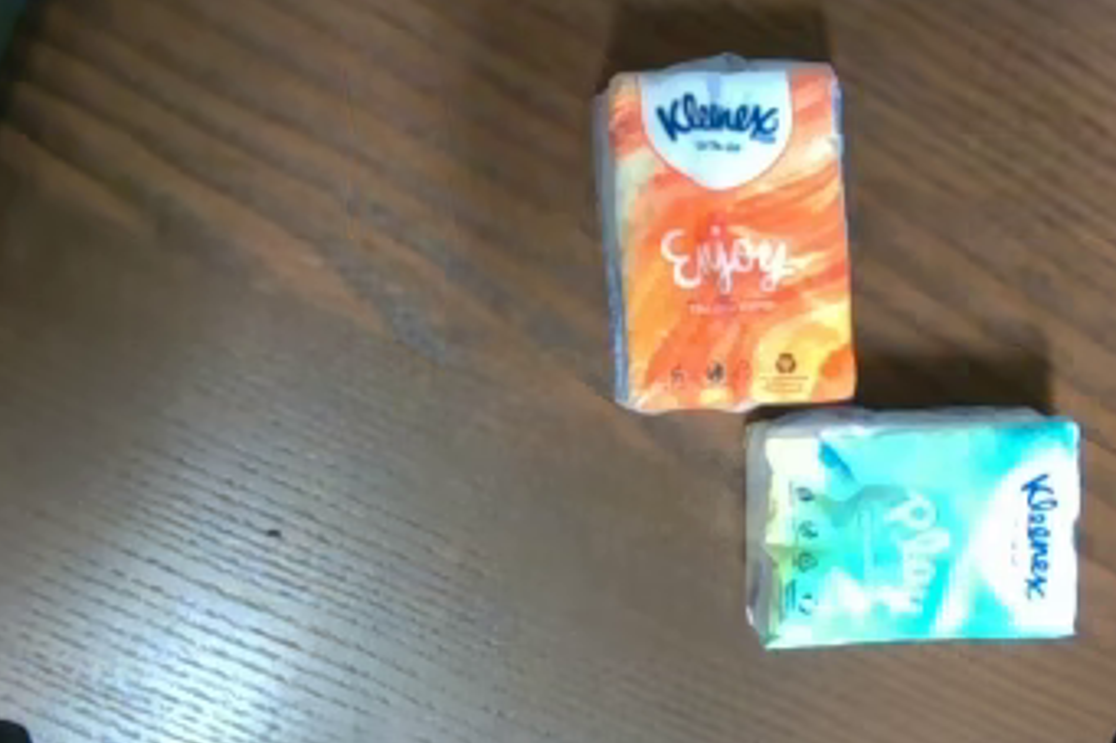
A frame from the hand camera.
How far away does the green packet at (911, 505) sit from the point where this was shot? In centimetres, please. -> Roughly 23.7 centimetres from the viewpoint.
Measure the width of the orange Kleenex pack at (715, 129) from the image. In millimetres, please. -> Looks like 54 millimetres.
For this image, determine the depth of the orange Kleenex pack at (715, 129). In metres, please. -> Around 0.229 metres.
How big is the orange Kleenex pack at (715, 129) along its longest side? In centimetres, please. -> Around 7.6 centimetres long.
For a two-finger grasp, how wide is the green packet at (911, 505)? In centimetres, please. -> I'd estimate 5.1 centimetres.
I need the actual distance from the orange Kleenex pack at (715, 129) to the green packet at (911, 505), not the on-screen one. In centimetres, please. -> Approximately 9.4 centimetres.
